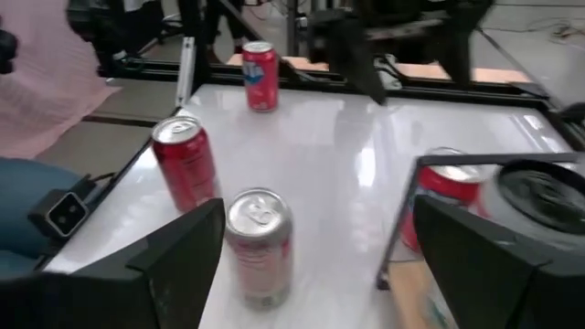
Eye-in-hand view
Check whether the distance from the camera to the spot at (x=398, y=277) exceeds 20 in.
No.
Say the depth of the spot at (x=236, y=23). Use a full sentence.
Along the camera's viewing axis, the spot at (x=236, y=23) is 61.3 cm out.
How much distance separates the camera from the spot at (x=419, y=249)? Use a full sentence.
The distance from the camera to the spot at (x=419, y=249) is 35.4 cm.
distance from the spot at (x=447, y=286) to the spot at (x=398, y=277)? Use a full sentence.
The spot at (x=398, y=277) lies at a distance from the spot at (x=447, y=286) of about 22.1 cm.
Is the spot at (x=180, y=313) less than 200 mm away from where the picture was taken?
Yes.
